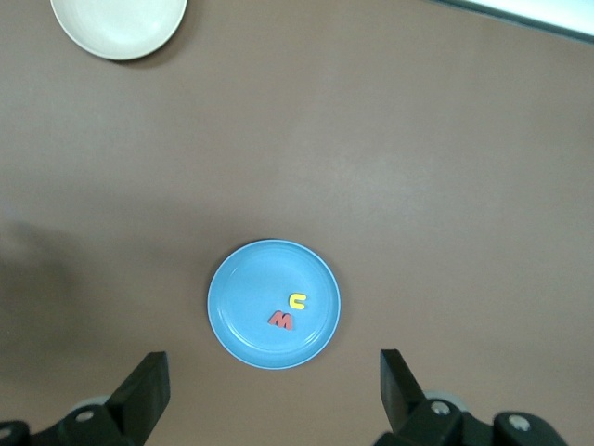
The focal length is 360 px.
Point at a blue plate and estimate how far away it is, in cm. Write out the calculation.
Location: (273, 293)
Opposite edges: (208, 304), (340, 304)
Size in the image = 340 - 208 = 132 px
Actual size ≈ 19.7 cm
Depth = focal length × actual size / size in the image = 360 × 19.7 / 132 = 53.7 cm
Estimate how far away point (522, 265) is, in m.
0.550
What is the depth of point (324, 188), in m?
0.546
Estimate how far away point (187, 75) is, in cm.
53.7
